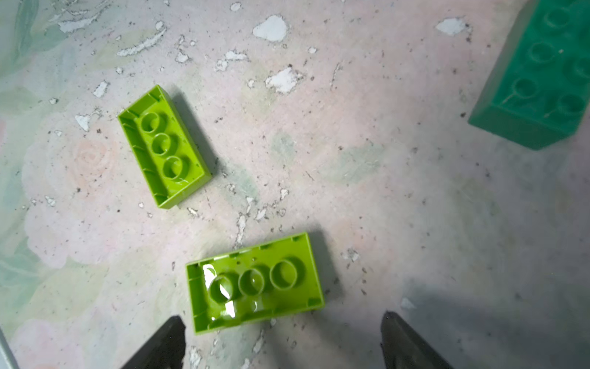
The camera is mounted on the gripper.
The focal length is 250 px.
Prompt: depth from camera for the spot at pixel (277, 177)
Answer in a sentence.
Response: I'd estimate 138 millimetres.

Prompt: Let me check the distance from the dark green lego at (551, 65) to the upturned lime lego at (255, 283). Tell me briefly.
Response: roughly 157 millimetres

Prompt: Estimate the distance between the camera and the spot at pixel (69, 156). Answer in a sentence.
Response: The camera is 161 millimetres from the spot at pixel (69, 156).

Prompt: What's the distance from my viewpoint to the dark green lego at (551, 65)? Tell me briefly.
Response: Roughly 110 millimetres from the viewpoint.

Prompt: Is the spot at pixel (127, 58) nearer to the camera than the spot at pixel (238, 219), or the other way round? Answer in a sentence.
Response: That's the spot at pixel (238, 219).

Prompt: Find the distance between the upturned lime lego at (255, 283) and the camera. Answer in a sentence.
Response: That's 122 millimetres.

